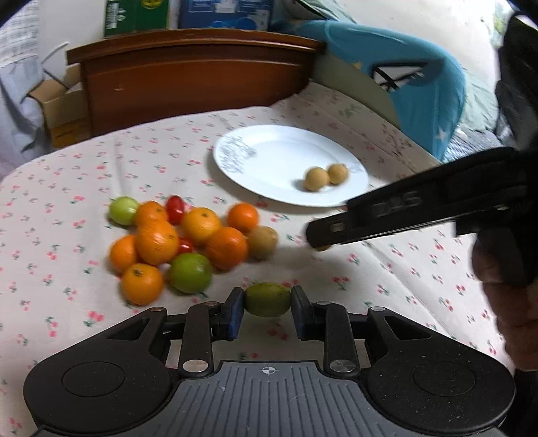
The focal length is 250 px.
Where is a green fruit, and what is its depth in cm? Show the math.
Pixel: (266, 299)
Opposite edges: (267, 282), (267, 317)
Size in pixels = 317 − 282 = 35 px
Physical size ≈ 2.0 cm
Depth = focal length × physical size ÷ size in pixels = 250 × 2.0 ÷ 35 = 14.3 cm
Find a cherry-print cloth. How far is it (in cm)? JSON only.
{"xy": [59, 288], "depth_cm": 15.3}
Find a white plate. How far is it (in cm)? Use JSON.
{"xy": [268, 158], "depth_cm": 32.5}
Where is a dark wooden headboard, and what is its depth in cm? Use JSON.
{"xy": [141, 78], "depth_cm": 33.6}
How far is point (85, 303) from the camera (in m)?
0.153
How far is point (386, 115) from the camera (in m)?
0.335
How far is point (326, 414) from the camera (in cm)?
4.3
